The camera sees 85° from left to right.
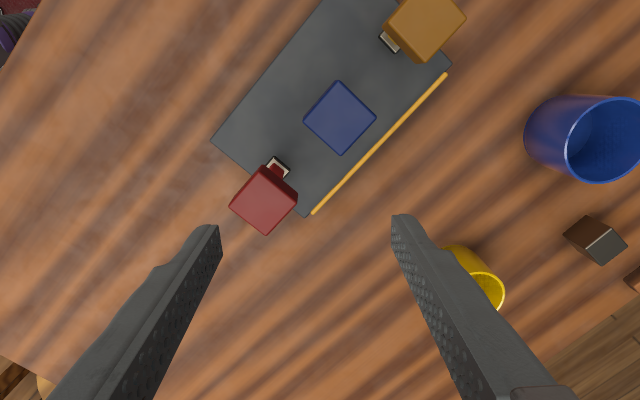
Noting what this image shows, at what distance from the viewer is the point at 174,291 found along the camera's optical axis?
0.369ft

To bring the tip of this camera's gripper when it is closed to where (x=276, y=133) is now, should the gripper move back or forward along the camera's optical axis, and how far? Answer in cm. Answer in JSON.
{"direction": "forward", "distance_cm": 15.8}

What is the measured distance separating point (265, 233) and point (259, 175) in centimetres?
4.4

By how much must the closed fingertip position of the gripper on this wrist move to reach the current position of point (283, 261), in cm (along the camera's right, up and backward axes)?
(-3.6, -5.5, -24.2)

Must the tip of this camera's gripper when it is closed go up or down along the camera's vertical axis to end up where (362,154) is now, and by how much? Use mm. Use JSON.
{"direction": "up", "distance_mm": 60}

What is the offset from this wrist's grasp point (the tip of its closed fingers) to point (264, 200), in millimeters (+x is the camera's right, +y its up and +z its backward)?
(-32, 17, -78)

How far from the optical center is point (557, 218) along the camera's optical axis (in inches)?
15.69

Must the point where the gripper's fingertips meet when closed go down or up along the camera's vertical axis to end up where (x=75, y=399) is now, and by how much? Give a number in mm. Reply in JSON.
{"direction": "down", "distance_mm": 26}

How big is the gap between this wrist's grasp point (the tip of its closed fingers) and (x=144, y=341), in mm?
88

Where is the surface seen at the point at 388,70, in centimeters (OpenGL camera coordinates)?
(6.1, 11.5, -30.9)

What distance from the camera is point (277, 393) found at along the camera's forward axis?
477 mm

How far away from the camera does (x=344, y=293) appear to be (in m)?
0.43

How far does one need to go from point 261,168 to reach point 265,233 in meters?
0.05

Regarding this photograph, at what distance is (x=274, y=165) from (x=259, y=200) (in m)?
0.08

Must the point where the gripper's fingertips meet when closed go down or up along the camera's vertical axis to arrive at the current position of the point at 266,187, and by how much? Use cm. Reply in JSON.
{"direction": "up", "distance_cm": 2.6}

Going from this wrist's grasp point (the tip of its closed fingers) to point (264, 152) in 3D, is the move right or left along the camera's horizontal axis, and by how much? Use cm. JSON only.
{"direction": "left", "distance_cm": 4.6}

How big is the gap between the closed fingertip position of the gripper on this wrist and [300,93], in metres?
0.18

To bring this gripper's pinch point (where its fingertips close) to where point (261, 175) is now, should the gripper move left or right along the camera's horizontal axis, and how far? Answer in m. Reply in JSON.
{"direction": "left", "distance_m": 0.033}

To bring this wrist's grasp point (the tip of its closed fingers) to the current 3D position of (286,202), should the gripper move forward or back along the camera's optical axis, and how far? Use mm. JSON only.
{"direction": "forward", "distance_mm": 79}

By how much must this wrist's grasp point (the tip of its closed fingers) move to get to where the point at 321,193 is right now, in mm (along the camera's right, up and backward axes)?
(8, 23, -179)
